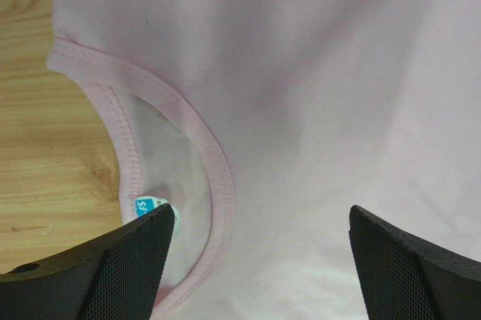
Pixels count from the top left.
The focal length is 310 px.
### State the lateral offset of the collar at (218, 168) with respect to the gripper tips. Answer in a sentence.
To be in line with the collar at (218, 168), the fingertips should slide 2.6 cm to the left.

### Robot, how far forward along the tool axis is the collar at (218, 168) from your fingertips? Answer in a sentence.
The forward distance from the fingertips along the tool axis to the collar at (218, 168) is 3.8 cm.

